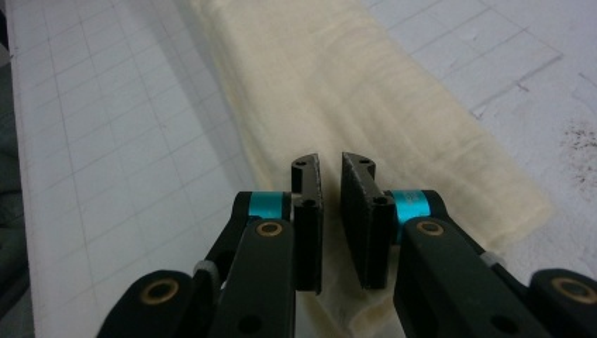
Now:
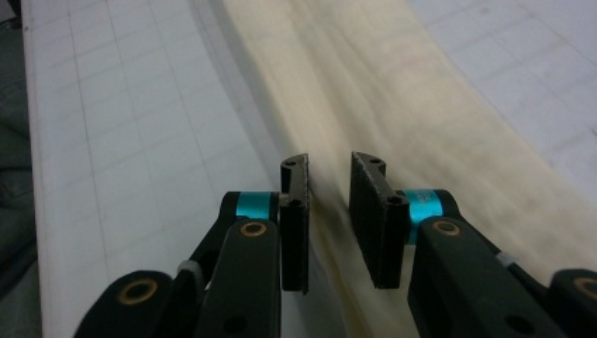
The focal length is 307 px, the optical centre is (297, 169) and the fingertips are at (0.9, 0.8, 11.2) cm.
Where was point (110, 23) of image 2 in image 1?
[85, 42]
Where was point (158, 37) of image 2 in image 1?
[128, 49]
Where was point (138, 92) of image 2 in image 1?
[111, 100]
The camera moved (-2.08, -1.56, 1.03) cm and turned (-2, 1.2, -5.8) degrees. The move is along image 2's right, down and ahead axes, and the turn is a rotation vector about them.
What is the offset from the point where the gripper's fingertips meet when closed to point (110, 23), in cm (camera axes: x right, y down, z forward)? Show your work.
Same point in image 1: (85, 42)
Lens distortion: small
Without the rotation = (85, 42) rotated by (2, -1.2, 5.8) degrees = (87, 5)
Disparity in x = 87 - 110 = -23 px
Pixels from centre = 87 - 297 = -210 px
Depth = (focal length * move right - pixels from centre * move ahead) / disparity = (307 * (-2.08) - (-210) * 1.03) / (-23) = (-638.56 - (-216.3)) / (-23) = -422.26 / (-23) = 18.4 cm
Right of the camera: about -11.3 cm
Down from the camera: about -8.9 cm
Offset = (right, down, depth) - fingertips = (-11.3, -8.9, 18.4) - (0.9, 0.8, 11.2) = (-12.2, -9.7, 7.2) cm
Between the fingers? no
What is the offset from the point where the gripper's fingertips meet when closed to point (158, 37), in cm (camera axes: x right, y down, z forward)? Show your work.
Same point in image 1: (128, 49)
Lens distortion: small
Without the rotation = (128, 49) rotated by (2, -1.2, 5.8) degrees = (131, 18)
Disparity in x = 131 - 158 = -27 px
Pixels from centre = 131 - 297 = -166 px
Depth = (focal length * move right - pixels from centre * move ahead) / disparity = (307 * (-2.08) - (-166) * 1.03) / (-27) = (-638.56 - (-170.98)) / (-27) = -467.58 / (-27) = 17.3 cm
Right of the camera = (x - centre x) * depth / focal length = (158 - 297) * 17.3 / 307 = -7.8 cm
Down from the camera = (y - centre y) * depth / focal length = (37 - 169) * 17.3 / 307 = -7.4 cm
Offset = (right, down, depth) - fingertips = (-7.8, -7.4, 17.3) - (0.9, 0.8, 11.2) = (-8.7, -8.2, 6.1) cm
Between the fingers? no
